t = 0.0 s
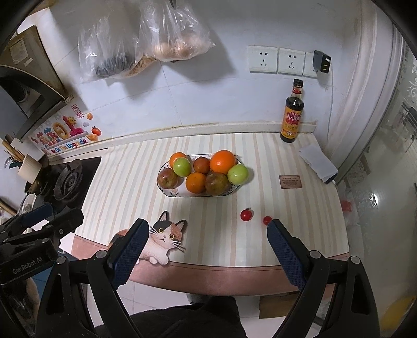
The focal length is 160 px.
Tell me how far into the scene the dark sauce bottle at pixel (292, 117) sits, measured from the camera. 0.450 metres
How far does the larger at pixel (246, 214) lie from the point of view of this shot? 0.408 metres
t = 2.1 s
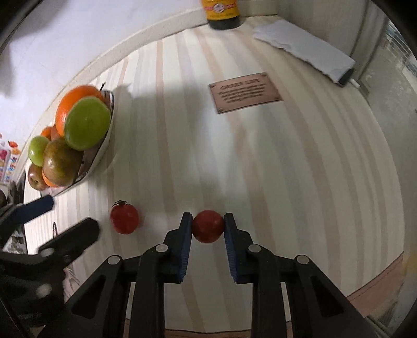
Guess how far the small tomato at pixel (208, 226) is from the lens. 0.108 metres
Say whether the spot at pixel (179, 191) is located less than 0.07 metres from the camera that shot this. nope
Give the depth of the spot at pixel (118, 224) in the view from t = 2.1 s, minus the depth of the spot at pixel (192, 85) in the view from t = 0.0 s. -0.334 metres
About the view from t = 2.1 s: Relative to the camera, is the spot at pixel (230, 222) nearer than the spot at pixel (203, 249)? yep
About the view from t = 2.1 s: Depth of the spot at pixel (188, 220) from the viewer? 0.108 metres
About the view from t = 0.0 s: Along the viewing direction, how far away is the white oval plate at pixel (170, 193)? 0.488 metres
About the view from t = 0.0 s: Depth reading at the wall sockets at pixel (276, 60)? 0.347 metres
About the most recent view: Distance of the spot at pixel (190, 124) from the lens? 0.158 metres
